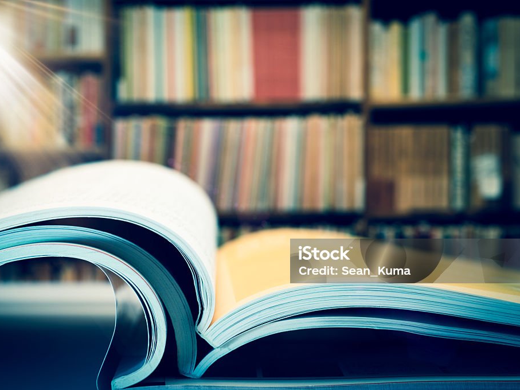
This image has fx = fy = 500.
Operator: How much length does the red book at 276,53 have in feet?
Robot: 0.8 ft
Operator: I need the length of the library shelf at 235,108. [feet]
Robot: 2.2 ft
